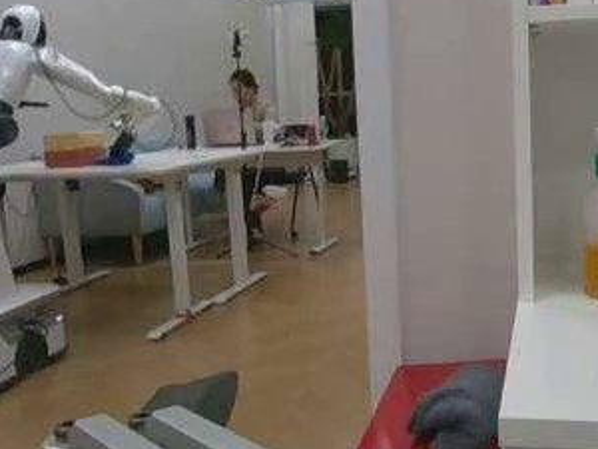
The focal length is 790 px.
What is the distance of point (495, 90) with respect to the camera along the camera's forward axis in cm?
111.9

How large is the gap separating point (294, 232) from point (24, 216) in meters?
1.816

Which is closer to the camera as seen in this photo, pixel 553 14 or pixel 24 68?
pixel 553 14

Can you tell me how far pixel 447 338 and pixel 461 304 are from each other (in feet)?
0.196

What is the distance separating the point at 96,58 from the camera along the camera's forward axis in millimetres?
5939

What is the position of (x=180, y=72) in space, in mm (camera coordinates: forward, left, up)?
(6581, 969, 1257)

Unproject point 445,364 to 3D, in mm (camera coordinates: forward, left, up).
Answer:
(1208, -229, -217)

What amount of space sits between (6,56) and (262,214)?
10.446 ft

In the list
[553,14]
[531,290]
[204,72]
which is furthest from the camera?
[204,72]

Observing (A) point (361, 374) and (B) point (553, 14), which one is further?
(A) point (361, 374)

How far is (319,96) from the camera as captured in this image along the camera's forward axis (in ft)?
19.375

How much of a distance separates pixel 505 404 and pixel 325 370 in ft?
7.769

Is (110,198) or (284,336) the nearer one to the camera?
(284,336)

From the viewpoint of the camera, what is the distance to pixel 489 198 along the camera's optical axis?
115.0 centimetres

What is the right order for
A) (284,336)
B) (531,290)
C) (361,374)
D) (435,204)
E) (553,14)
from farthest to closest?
(284,336) → (361,374) → (435,204) → (531,290) → (553,14)

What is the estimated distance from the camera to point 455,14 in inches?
44.09

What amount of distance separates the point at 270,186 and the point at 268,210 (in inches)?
11.97

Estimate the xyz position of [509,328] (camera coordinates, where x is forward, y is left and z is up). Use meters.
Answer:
(1.178, -0.322, -0.159)

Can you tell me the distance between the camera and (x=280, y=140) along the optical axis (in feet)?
16.507

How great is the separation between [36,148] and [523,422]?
480.1cm

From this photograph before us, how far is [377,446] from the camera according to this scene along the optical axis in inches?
37.25

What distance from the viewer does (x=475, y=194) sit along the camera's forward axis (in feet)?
3.793

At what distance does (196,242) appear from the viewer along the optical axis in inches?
224.73
